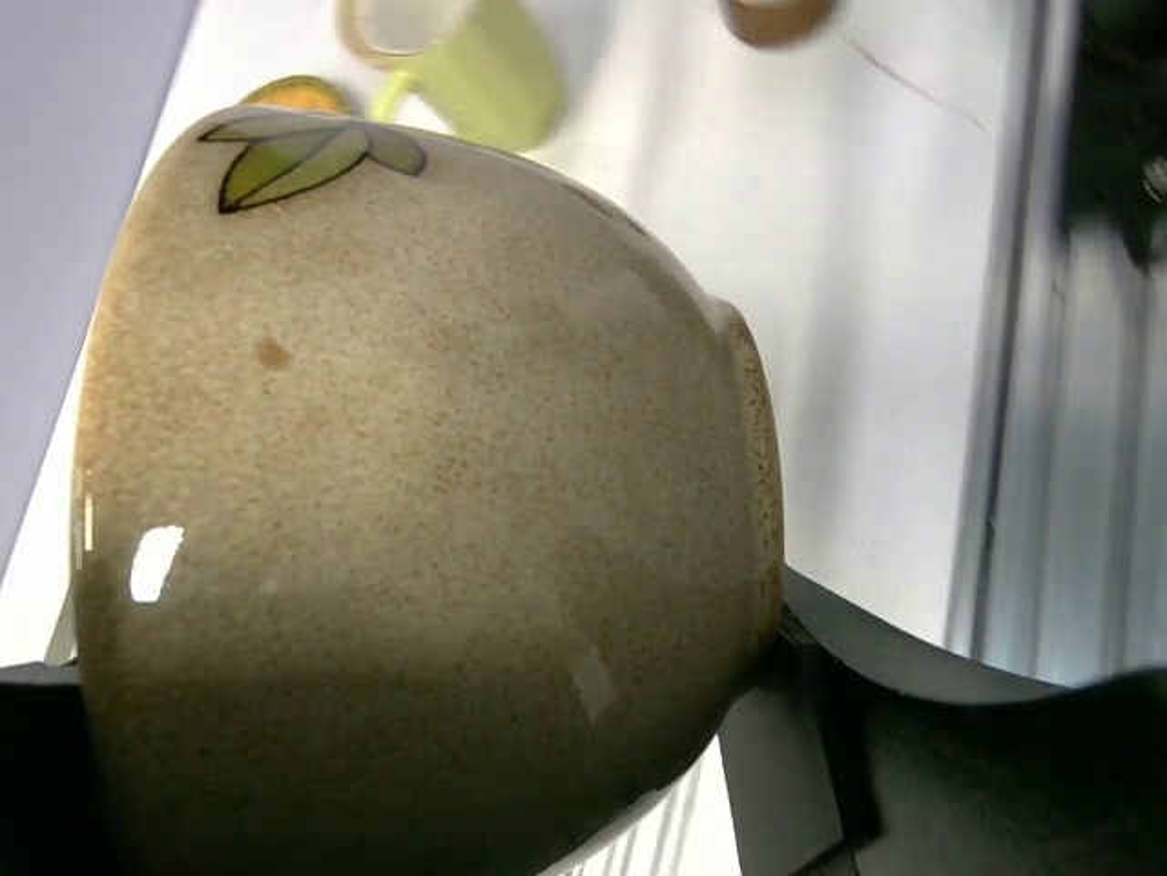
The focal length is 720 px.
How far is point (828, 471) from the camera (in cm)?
34.4
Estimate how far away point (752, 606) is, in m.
0.076
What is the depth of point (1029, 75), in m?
0.348
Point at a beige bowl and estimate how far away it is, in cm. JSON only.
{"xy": [431, 500], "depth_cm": 5.9}
